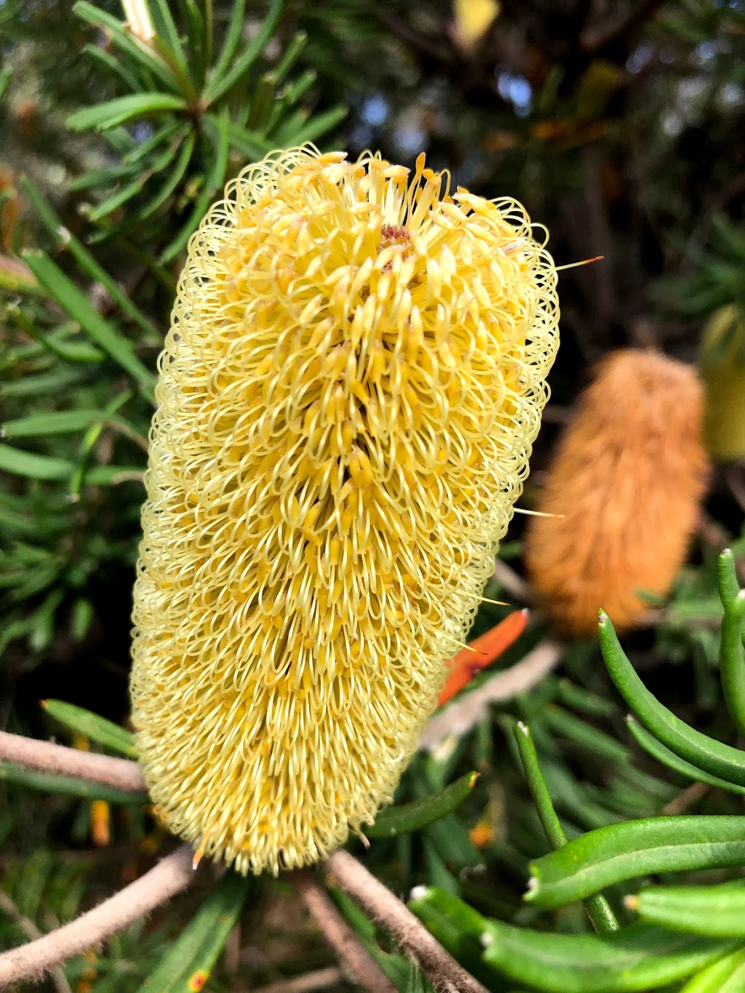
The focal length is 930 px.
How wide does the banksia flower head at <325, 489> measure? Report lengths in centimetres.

roughly 6.4 centimetres

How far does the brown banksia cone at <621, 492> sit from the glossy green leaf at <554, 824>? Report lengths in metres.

roughly 0.148 metres

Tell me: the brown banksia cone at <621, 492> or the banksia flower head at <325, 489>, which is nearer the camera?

the banksia flower head

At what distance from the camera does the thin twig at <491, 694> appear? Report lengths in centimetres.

roughly 26.0 centimetres

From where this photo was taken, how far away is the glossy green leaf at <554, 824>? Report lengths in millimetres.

roughly 154 millimetres

